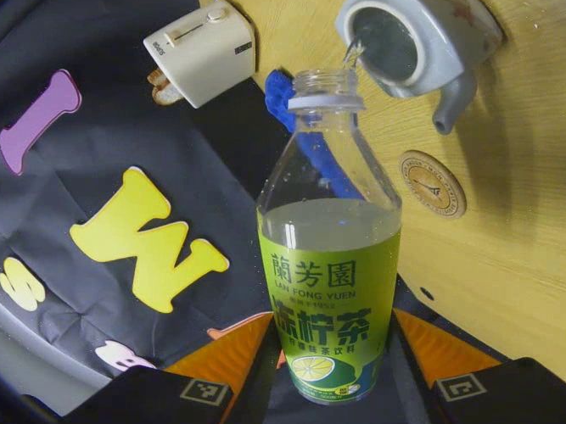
[request] Which of point (247,242) and point (383,117) is at the front, depth-wise?
[reply] point (383,117)
[request] Which of point (548,124) and point (178,259) is at the front, depth-wise?
[reply] point (548,124)
[request] Which of point (367,333) and point (172,298) is at the front, depth-wise?
[reply] point (367,333)
[request] How much distance lies between point (383,117) and point (172,298), point to point? In metres, please. Leave out the unit.
[reply] 0.657
[request] Say the depth of point (351,159). In metres, please. Leave out the unit.
[reply] 0.093
[request] Next, the distance between point (548,124) and point (247,242). In metres, please. Leave out the unit.
[reply] 0.577
